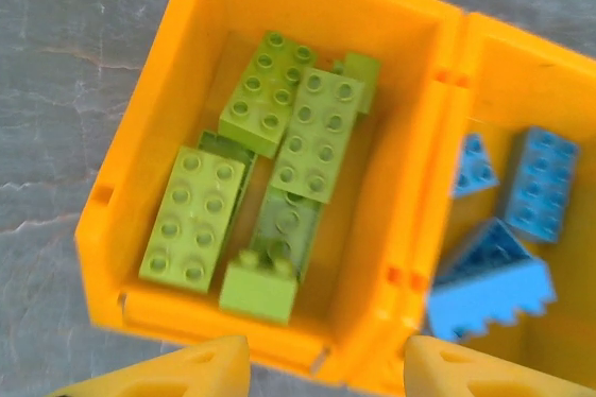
Left or right in the image: which way should the orange bin near (119, 179) be moved to line up with the gripper?
Answer:
Right.
is the lime legos within 23 mm of the gripper axis?
Answer:
Yes.
Can you tell me whether moving the gripper 100 mm forward would bring its fingertips beyond the orange bin near (119, 179)?
Answer:
Yes.
